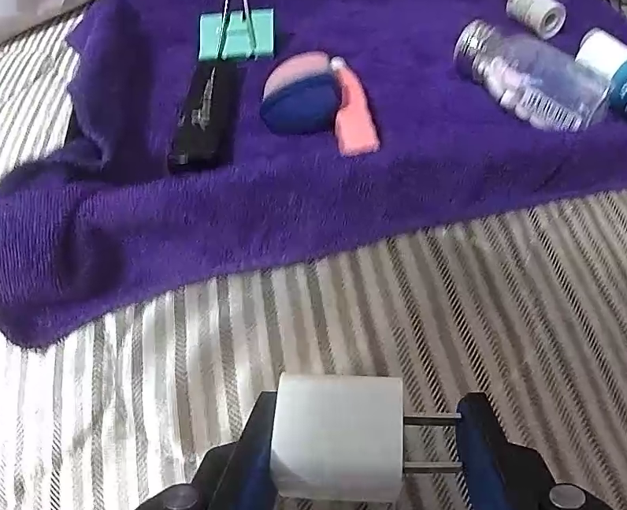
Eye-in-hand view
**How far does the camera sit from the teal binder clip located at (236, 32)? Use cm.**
24.5 cm

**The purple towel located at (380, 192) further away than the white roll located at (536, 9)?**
no

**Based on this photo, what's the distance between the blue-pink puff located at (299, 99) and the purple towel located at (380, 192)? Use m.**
0.064 m

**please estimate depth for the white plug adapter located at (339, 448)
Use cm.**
9.6 cm

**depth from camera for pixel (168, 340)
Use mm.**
156 mm

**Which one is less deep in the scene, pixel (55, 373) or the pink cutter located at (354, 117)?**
pixel (55, 373)

